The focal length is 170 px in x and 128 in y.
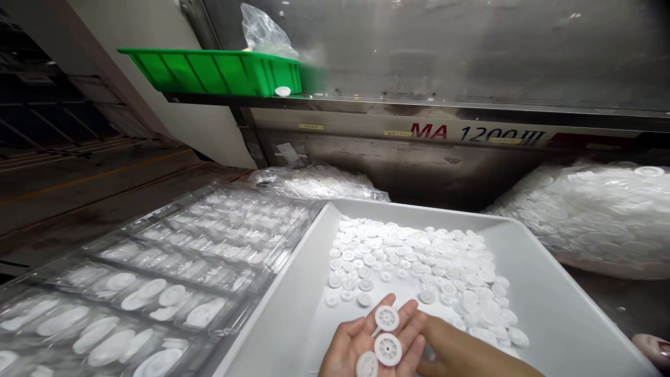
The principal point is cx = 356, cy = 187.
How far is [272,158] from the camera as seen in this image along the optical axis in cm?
59.1

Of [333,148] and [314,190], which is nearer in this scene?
[314,190]

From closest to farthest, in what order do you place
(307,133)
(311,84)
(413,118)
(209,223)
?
(209,223)
(311,84)
(413,118)
(307,133)

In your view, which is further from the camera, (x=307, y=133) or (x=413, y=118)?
(x=307, y=133)

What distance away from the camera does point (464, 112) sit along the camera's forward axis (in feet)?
1.388

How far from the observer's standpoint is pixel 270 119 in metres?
0.500

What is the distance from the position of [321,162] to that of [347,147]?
0.104 m

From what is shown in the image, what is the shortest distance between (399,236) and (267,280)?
0.307 metres

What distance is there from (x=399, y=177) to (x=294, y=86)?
445mm

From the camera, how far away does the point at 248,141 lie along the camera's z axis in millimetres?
555

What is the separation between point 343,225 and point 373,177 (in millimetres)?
274

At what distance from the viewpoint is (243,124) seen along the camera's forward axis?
50.7cm

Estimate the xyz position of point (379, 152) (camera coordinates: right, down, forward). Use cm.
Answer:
(6.9, -14.3, 51.5)

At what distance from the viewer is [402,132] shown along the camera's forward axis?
1.505ft

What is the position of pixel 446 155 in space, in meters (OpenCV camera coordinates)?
(0.261, -0.126, 0.486)

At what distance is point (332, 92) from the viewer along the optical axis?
41.1 centimetres

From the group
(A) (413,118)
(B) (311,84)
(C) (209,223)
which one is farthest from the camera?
(A) (413,118)

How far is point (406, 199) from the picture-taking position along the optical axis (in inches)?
27.81

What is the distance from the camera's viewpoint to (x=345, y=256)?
1.248ft

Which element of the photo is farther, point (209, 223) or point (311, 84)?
point (311, 84)

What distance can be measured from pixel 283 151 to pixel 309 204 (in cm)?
28.7

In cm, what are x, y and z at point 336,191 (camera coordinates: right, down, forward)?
(-5.2, 1.4, 44.3)

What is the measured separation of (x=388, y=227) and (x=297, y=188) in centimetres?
28.0
